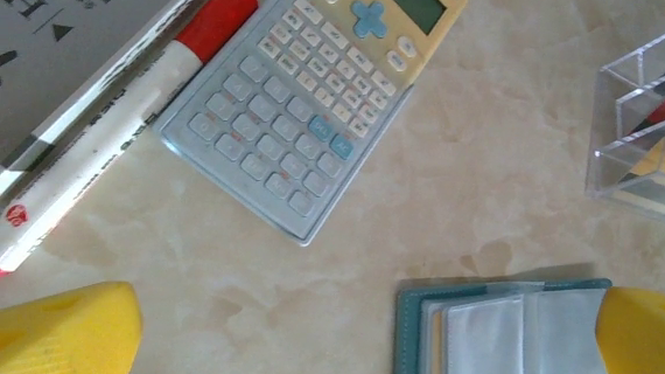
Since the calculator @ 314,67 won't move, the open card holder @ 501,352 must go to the left in the image to meet it.
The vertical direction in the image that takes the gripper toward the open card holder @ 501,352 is down.
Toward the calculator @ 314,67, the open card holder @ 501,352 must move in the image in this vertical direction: up.
